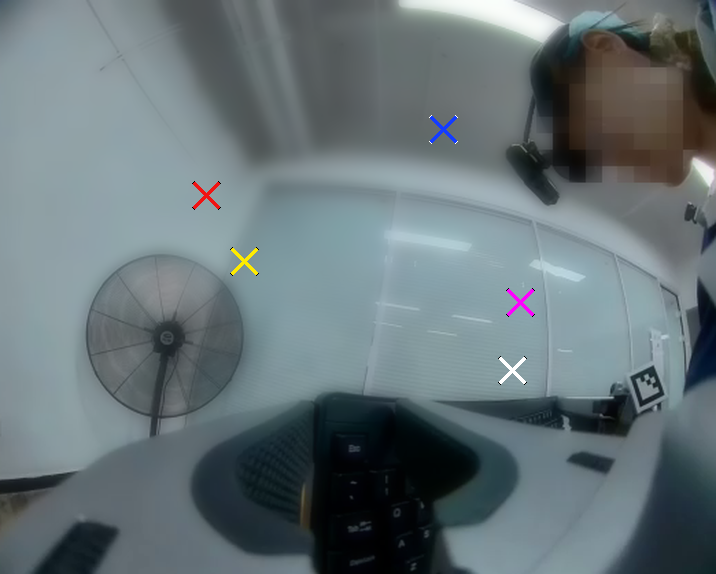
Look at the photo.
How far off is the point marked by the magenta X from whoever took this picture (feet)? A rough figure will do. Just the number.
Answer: 4
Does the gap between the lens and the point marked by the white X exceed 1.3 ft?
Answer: yes
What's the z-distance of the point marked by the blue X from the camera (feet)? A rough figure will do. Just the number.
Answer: 6
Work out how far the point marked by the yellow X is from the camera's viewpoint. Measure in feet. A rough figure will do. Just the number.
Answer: 4
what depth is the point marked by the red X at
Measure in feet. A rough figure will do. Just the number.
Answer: 4
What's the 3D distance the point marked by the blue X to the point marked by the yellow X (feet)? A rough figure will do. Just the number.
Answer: 7
